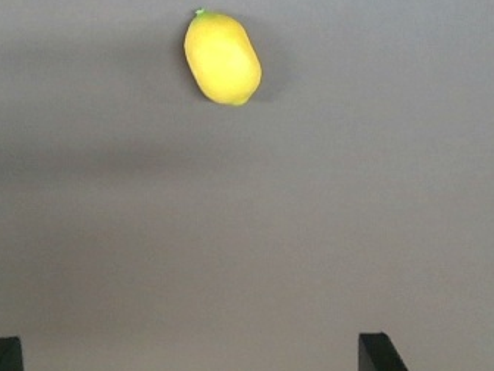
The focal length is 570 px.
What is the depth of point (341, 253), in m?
0.603
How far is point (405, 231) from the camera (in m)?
0.596
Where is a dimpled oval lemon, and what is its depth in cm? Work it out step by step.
Position in the image: (218, 47)
Endpoints: (200, 11), (242, 103)
Size in the image = √((242 - 200)² + (103 - 11)²) = 101 px
True size ≈ 8.9 cm
Distance from the camera = focal length × true size / size in the image = 570 × 8.9 / 101 = 50.2 cm
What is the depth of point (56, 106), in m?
0.561
